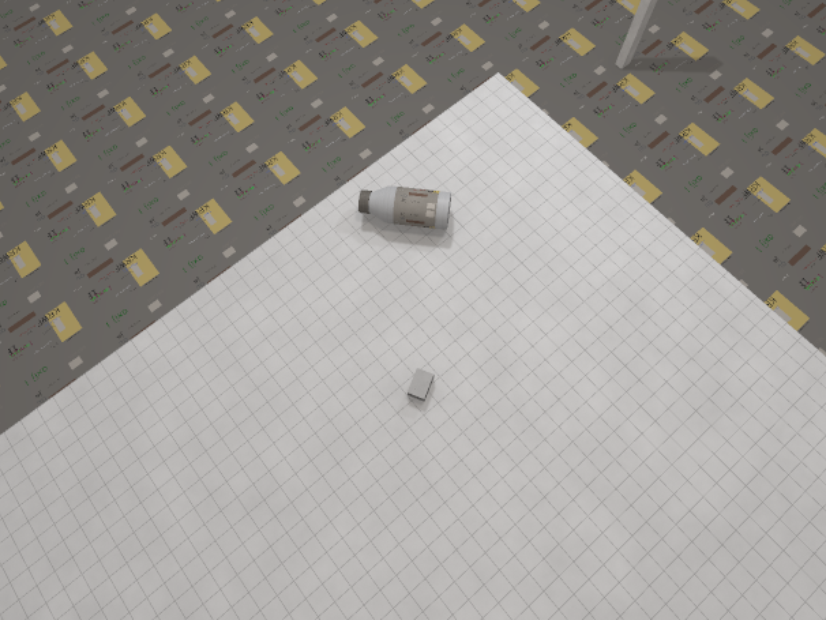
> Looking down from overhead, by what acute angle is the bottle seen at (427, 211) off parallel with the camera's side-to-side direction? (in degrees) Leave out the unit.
8
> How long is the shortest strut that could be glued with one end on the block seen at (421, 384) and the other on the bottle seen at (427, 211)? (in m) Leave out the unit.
0.184
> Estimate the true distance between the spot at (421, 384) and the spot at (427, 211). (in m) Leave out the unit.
0.216
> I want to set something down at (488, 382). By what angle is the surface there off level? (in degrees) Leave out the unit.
0
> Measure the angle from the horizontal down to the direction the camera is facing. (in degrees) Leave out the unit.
71
